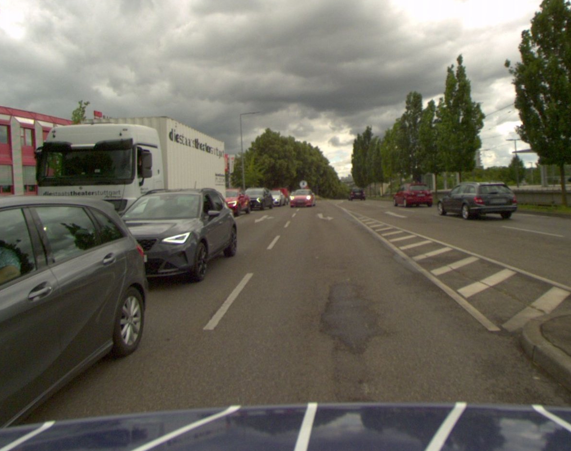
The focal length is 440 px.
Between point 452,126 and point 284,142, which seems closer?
point 452,126

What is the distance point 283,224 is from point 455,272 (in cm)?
1198

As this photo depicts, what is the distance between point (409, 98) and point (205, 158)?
28762 millimetres

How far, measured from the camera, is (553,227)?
13.2m

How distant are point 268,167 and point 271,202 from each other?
3355 centimetres

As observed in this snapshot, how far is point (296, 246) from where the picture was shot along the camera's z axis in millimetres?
12211

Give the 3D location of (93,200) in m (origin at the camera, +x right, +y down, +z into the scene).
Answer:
(-4.46, -0.61, 10.61)

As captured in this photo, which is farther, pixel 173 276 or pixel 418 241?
pixel 418 241

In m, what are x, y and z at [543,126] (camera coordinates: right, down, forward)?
(10.72, -4.08, 17.20)

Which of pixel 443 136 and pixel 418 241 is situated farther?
pixel 443 136

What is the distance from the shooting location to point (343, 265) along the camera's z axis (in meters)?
8.87

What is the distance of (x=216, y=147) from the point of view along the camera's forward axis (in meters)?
18.4

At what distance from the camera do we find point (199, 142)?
16.0 m

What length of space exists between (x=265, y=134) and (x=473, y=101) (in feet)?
144

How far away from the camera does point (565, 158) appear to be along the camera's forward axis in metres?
17.2

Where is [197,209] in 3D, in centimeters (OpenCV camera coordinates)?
(-169, -35, 882)

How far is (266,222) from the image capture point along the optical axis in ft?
68.0

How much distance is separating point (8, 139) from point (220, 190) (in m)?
24.3

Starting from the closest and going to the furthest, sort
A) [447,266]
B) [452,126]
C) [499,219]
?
[447,266] < [499,219] < [452,126]

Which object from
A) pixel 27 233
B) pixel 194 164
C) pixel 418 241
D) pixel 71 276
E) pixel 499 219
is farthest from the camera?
pixel 499 219

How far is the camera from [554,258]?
8471 mm

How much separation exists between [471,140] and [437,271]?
23.2m

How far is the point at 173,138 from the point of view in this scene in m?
13.3
